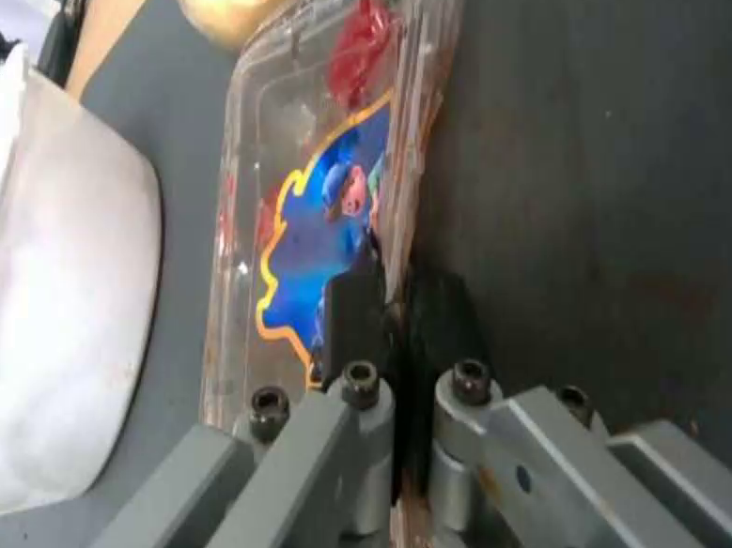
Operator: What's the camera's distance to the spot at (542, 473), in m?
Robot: ~0.073 meters
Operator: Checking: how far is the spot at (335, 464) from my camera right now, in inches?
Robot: ~3.0 inches
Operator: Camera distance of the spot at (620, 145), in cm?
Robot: ~11.6 centimeters
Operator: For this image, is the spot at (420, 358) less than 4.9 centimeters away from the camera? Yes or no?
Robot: No
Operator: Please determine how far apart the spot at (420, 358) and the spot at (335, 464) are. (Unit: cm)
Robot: ~3.3 centimeters
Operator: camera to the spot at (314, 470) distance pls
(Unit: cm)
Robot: ~7.0 centimeters
